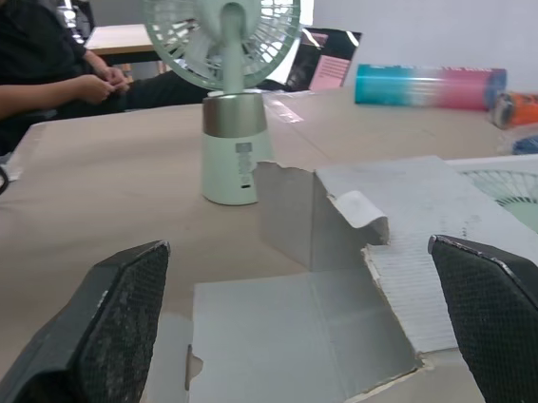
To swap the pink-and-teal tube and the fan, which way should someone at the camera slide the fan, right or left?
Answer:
Right
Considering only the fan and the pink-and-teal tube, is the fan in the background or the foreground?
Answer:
The foreground
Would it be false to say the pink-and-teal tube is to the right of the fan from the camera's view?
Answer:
No
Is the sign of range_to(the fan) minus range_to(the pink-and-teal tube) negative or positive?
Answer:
Negative
